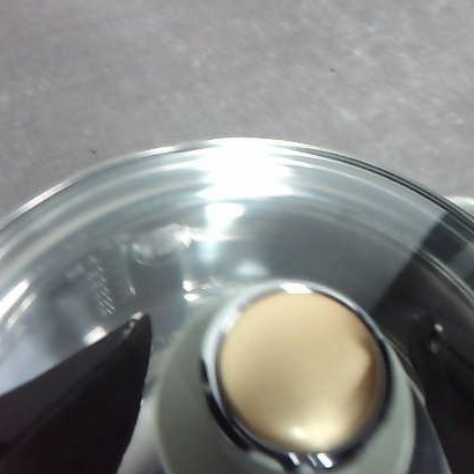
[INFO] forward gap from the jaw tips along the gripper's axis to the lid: 9.6 centimeters
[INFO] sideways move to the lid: Left by 5.1 centimeters
